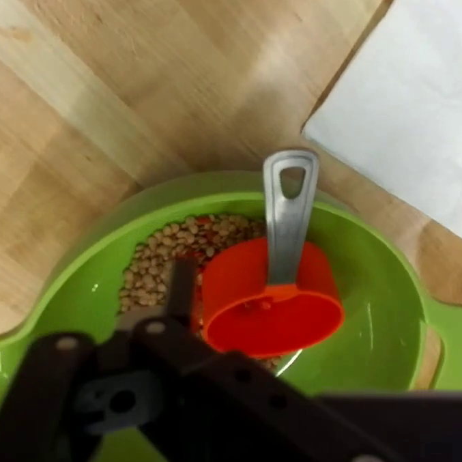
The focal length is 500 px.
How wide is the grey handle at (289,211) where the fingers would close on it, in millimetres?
17 millimetres.
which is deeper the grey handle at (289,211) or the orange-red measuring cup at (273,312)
The orange-red measuring cup.
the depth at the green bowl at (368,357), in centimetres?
28.1 centimetres.
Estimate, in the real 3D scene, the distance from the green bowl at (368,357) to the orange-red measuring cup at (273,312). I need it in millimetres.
59 millimetres.
